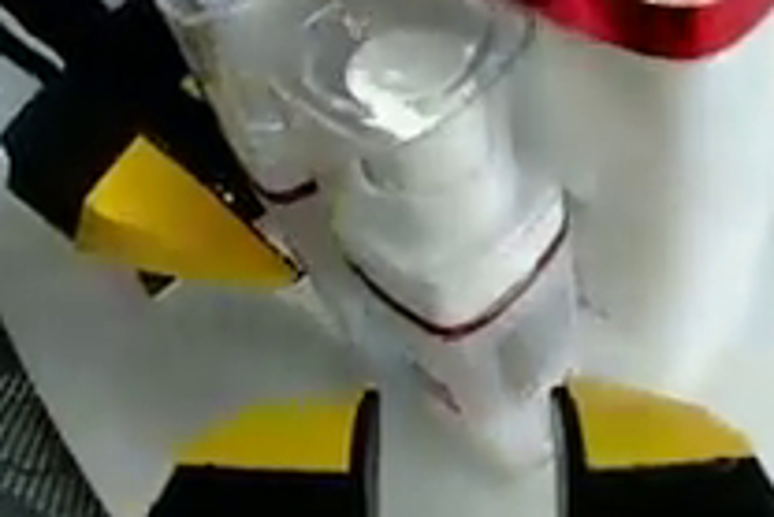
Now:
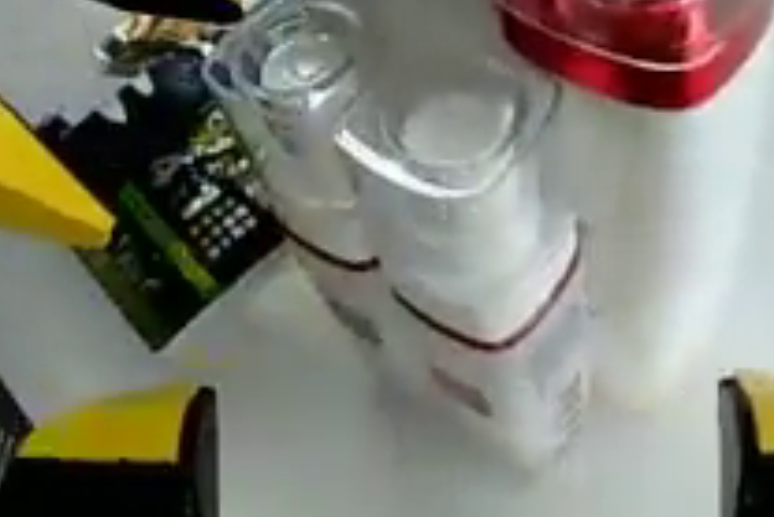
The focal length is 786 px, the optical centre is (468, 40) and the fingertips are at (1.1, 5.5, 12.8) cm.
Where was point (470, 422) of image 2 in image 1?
[443, 416]
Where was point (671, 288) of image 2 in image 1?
[684, 281]
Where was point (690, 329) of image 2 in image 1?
[710, 331]
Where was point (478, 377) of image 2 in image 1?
[438, 365]
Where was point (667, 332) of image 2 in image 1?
[683, 333]
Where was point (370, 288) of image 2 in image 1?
[325, 249]
